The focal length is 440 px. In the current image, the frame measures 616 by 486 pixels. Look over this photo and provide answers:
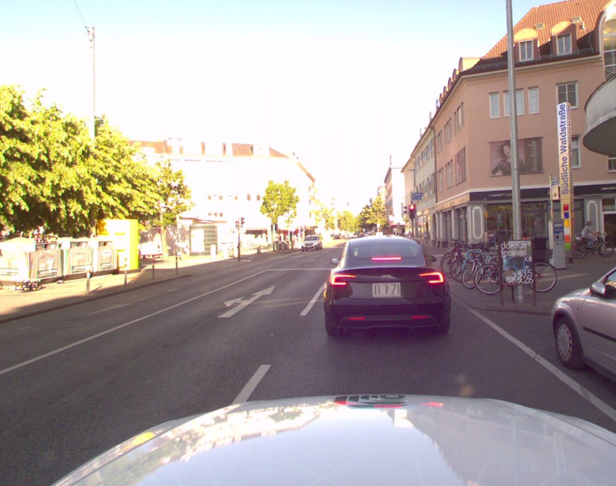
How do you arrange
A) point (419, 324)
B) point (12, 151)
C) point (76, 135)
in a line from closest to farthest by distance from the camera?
point (419, 324) < point (12, 151) < point (76, 135)

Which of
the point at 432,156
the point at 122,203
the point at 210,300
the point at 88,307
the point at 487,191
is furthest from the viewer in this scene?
the point at 432,156

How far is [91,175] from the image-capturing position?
2024 centimetres

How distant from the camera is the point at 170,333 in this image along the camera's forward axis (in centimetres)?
736

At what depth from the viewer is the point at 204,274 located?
67.4 feet

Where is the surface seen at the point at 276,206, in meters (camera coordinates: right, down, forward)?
(-2.86, -3.68, 44.94)

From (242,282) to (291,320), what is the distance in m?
7.68

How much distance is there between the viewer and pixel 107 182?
2105cm

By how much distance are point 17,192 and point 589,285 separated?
17716 millimetres

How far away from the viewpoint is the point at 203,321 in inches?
323

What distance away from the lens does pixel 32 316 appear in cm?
1105

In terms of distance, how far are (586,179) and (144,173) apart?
2392 centimetres

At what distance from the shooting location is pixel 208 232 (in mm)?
38706

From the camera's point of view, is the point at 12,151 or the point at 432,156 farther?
the point at 432,156

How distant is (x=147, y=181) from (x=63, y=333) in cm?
1588

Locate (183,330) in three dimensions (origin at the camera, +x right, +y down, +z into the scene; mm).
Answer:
(-1941, 1388, 7425)

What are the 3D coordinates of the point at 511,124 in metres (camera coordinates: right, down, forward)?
(4.03, -2.30, 8.04)

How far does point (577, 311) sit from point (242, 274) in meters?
15.4

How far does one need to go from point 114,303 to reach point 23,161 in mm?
8073

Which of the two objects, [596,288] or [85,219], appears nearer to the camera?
[596,288]

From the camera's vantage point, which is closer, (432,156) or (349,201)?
(432,156)

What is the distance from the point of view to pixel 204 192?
270 ft

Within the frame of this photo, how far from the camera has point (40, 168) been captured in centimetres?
1708
